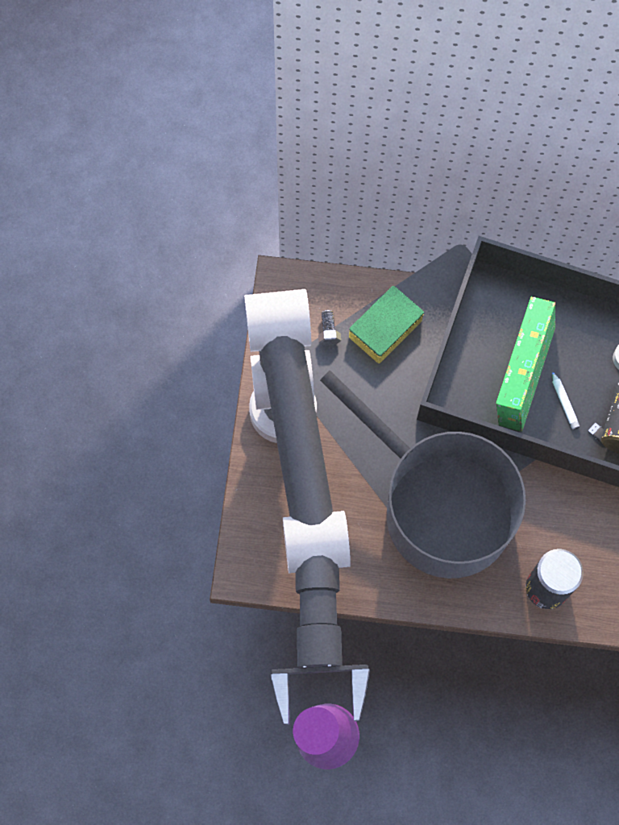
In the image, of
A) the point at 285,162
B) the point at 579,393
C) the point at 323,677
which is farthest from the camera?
the point at 323,677

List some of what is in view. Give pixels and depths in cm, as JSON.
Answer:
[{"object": "cup", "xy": [326, 735], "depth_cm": 192.4}, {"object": "bolt", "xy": [329, 330], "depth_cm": 230.1}]

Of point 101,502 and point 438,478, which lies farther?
point 101,502

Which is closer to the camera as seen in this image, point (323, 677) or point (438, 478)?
point (438, 478)

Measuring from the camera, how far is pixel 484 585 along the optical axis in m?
2.205

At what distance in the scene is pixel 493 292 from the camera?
7.727ft

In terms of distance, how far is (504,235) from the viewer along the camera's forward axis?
9.509 ft

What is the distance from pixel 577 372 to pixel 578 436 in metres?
0.106

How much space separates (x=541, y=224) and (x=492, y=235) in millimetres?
112

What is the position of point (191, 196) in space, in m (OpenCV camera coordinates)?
(-0.262, -0.480, 3.231)

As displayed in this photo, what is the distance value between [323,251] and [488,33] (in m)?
0.893

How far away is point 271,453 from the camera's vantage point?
7.442 feet

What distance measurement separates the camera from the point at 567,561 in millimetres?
2094

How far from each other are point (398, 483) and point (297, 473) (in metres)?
0.275

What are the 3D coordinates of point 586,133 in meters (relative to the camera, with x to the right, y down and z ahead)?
(0.474, -0.478, 2.493)

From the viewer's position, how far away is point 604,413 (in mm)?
2291

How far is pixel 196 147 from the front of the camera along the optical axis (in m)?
3.270

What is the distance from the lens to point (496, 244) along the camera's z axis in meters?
2.303
